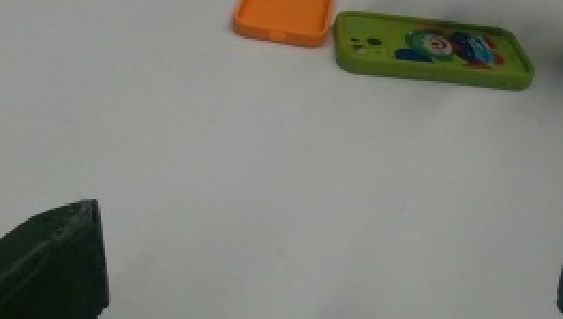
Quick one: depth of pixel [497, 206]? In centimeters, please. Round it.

26 cm

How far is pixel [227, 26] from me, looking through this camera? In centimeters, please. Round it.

38 cm

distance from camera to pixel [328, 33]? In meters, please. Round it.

0.37 m

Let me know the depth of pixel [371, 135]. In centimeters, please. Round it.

30 cm

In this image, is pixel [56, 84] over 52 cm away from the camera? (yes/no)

no

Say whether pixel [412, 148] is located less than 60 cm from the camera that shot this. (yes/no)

yes

